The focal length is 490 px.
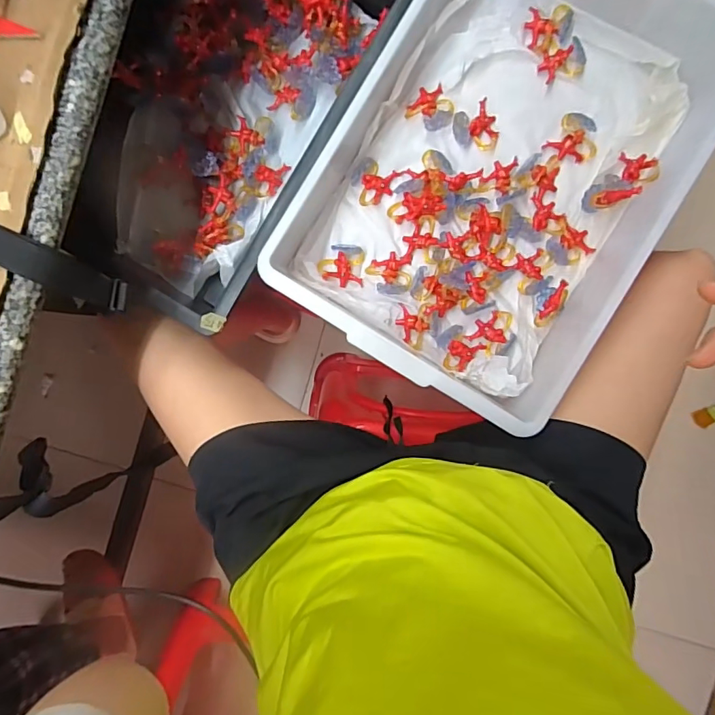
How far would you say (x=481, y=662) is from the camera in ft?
0.815

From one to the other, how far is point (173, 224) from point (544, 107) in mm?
484

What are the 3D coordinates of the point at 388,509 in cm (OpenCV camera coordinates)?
(2.5, 12.2, 40.8)

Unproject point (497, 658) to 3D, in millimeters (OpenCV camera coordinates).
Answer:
(69, 147, 250)

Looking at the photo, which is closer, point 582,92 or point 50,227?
point 50,227

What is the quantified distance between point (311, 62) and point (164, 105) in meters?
0.192

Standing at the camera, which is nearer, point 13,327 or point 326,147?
point 13,327

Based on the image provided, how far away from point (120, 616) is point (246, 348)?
584 millimetres

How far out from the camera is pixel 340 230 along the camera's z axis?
0.600 metres

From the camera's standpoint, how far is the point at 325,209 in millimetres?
582

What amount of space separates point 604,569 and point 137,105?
0.704 meters

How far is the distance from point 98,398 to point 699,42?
1.298m

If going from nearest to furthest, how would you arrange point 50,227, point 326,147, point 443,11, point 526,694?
point 526,694 → point 50,227 → point 326,147 → point 443,11

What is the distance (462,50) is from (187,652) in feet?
3.491

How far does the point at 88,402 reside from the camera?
118.5 cm

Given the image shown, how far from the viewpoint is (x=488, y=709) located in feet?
0.739

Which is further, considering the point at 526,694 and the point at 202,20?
the point at 202,20

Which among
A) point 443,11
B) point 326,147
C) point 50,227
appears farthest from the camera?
point 443,11

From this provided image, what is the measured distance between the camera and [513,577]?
323 millimetres

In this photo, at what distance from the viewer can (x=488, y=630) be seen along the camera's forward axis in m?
0.271

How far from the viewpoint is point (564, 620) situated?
0.283m

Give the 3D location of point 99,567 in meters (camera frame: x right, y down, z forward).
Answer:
(-0.519, 0.418, 1.006)

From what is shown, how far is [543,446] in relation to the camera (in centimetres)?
50.5
